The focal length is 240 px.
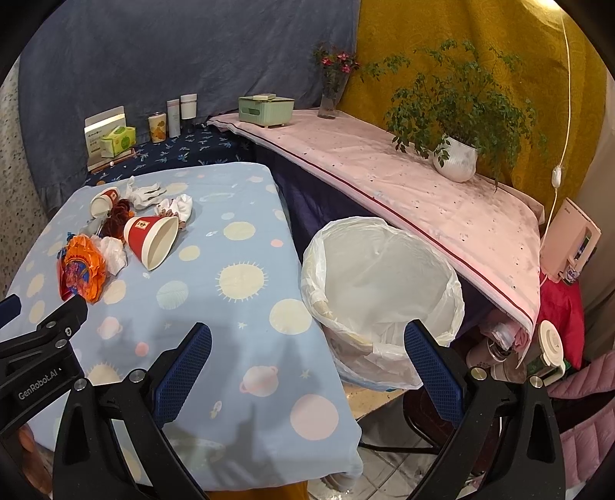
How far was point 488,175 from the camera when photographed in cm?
73.6

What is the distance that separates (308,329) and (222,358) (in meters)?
0.103

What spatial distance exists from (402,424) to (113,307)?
1.054 metres

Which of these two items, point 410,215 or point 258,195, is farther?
point 258,195

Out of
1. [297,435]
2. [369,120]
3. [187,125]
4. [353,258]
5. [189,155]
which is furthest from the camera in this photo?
[369,120]

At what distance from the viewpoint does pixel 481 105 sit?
469 mm

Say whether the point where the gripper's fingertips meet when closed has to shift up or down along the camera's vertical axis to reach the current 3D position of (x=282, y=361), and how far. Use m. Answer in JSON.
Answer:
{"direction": "down", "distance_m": 0.072}

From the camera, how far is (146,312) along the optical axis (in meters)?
0.247

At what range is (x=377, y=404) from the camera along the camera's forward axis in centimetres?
41.3

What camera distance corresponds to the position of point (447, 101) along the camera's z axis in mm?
515

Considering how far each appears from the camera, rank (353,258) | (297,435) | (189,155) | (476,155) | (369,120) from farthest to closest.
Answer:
(369,120) → (189,155) → (476,155) → (353,258) → (297,435)

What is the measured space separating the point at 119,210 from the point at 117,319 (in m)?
0.208

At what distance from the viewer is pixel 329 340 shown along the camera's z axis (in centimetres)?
27.4

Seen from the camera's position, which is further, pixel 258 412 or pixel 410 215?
pixel 410 215

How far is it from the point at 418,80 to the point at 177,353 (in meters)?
0.966

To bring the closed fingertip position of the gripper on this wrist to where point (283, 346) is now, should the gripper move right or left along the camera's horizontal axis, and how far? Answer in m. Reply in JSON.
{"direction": "left", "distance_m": 0.029}

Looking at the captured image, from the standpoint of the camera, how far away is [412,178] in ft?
1.924

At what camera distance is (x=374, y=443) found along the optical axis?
0.705m

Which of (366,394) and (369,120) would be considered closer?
(366,394)

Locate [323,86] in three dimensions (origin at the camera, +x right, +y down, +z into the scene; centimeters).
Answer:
(7.8, -90.9, 101.8)

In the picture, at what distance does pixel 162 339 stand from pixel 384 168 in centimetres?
63.8

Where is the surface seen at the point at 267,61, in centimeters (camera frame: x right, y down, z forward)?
(-21.2, -100.6, 89.3)

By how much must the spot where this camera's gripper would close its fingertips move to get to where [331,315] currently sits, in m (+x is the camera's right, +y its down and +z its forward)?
(0.024, 0.027, 0.130)

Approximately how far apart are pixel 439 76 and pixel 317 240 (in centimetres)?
94.5

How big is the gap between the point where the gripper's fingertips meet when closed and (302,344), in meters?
0.137

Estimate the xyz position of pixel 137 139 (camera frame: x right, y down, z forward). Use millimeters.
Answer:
(-818, -566, 808)

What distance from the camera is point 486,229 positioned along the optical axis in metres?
0.453
